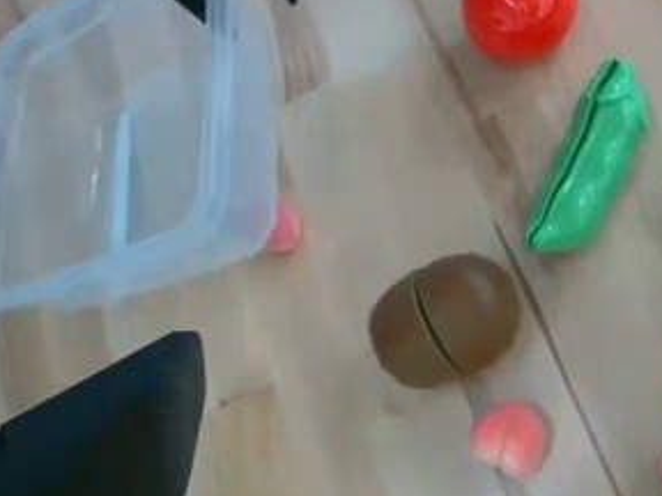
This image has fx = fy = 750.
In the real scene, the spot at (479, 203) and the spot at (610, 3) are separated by 117 millimeters, point to point.
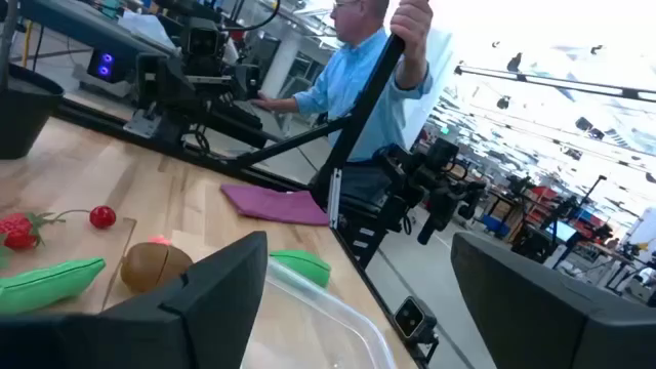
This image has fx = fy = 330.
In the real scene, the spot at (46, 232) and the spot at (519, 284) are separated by 431 millimeters, point to point.
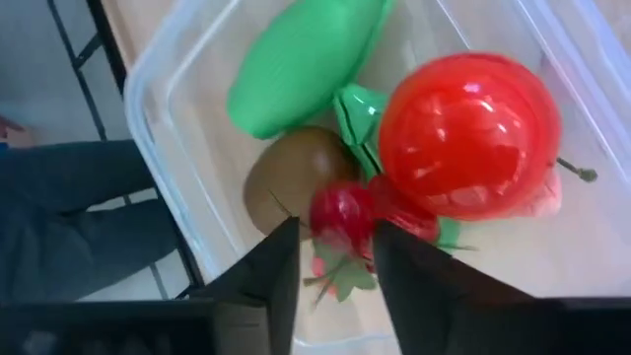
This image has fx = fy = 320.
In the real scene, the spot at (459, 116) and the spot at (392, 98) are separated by 22 millimeters, point to point.
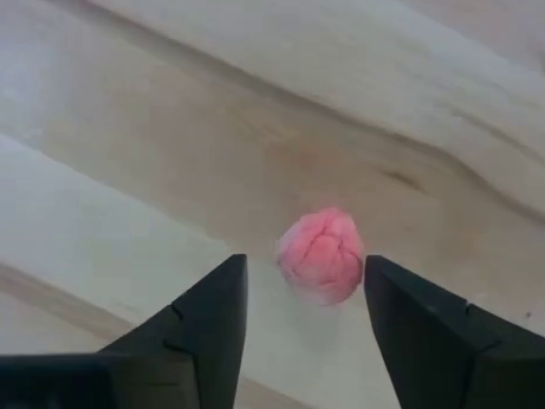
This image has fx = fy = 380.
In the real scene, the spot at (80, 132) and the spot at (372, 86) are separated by 92 millimeters, point to point.
